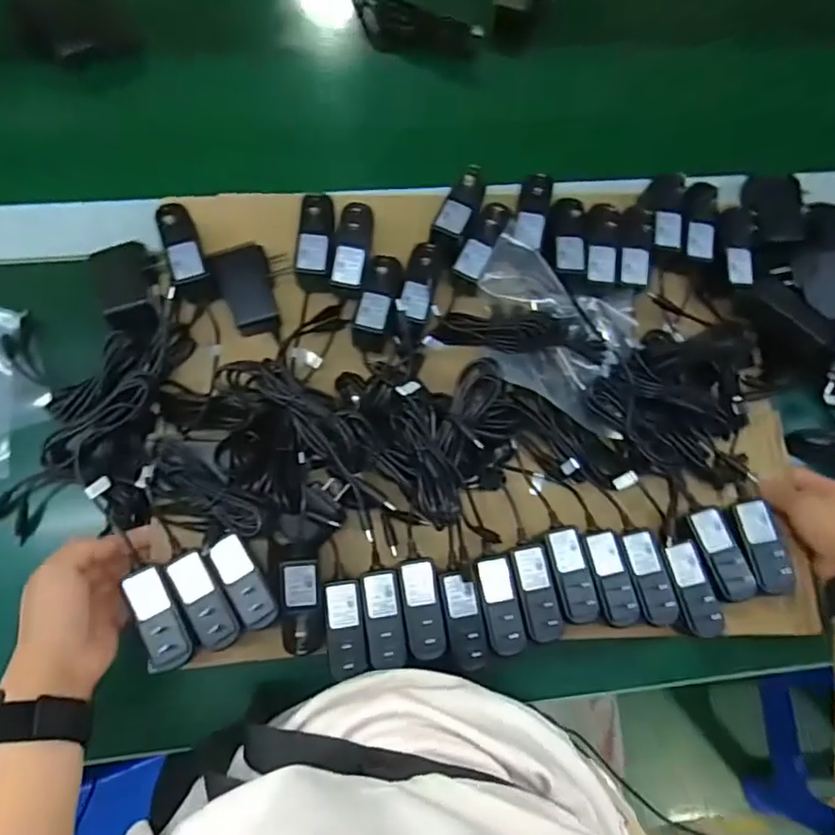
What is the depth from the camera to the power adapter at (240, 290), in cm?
49.4
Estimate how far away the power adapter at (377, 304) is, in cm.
48.2
